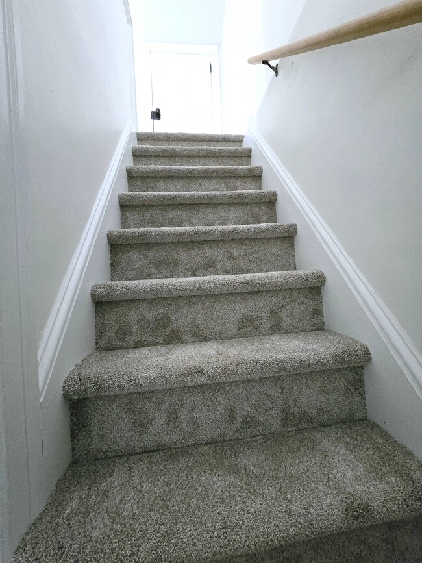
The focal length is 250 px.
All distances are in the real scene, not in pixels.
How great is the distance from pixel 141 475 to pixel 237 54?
3.39 metres

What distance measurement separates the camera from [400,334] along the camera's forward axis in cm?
66

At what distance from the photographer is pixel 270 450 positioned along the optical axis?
627 mm

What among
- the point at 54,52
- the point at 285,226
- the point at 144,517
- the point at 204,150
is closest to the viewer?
the point at 144,517

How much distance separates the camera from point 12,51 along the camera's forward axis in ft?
1.62

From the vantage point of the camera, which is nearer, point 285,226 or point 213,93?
point 285,226

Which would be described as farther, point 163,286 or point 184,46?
point 184,46

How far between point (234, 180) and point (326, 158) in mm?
712

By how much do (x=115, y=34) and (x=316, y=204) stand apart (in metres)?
1.71

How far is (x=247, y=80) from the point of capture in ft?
6.95

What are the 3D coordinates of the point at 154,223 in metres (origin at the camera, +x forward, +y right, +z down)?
(1.31, -0.29, -0.30)

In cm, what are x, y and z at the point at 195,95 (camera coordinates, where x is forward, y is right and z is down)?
(395, -24, -289)

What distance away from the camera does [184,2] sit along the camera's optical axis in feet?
10.0

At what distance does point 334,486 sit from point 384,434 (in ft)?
0.79

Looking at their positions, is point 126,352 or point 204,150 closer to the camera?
point 126,352

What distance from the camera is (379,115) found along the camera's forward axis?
713 mm

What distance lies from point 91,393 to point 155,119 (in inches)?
166

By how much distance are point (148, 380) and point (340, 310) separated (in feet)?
2.15

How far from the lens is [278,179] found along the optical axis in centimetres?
137

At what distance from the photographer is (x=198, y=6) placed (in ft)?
10.2

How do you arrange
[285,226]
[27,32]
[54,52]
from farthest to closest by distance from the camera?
[285,226] > [54,52] > [27,32]

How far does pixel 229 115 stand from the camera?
306 centimetres

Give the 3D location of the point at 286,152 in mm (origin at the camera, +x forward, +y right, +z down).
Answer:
(1317, 392, -666)
